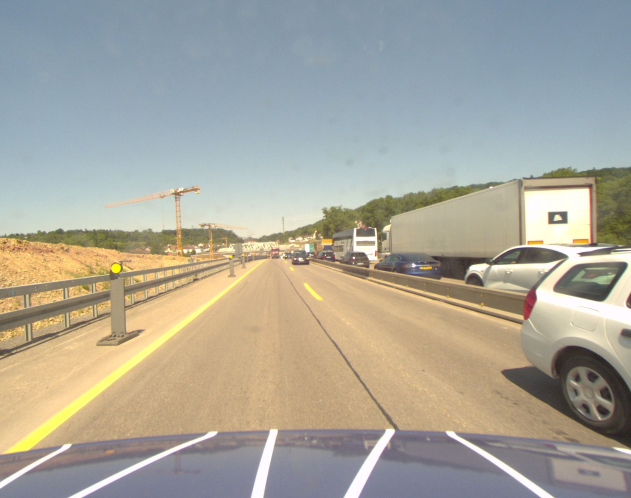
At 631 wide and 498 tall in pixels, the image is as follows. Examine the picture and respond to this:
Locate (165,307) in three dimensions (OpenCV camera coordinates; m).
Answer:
(-5.12, 1.97, 11.01)

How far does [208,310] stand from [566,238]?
12398 mm

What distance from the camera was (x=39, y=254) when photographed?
1742 centimetres

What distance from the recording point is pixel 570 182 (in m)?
13.0

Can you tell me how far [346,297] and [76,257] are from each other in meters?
18.6

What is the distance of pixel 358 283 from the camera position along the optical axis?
1762 centimetres

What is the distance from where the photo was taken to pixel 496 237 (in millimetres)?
14481

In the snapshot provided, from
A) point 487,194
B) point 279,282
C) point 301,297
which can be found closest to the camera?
point 301,297

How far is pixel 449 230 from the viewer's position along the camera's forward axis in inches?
711

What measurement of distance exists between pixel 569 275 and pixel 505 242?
1153 cm

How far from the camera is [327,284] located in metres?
17.1

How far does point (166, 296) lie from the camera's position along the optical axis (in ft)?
46.8

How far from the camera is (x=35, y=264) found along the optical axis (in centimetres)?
1609

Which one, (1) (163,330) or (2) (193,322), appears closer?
(1) (163,330)

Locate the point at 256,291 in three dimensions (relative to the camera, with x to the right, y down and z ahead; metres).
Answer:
(-2.68, 1.86, 14.90)

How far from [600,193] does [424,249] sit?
8882 mm

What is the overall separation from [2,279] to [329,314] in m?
13.9

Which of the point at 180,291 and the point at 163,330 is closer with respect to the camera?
the point at 163,330

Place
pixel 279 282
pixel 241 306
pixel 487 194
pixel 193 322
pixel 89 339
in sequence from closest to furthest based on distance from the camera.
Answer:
1. pixel 89 339
2. pixel 193 322
3. pixel 241 306
4. pixel 487 194
5. pixel 279 282

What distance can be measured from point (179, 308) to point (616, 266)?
10.3m

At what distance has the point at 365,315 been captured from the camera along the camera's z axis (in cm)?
911

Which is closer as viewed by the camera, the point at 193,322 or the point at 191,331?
the point at 191,331

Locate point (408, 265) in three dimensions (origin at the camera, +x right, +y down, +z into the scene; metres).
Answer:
(3.90, 0.74, 15.42)
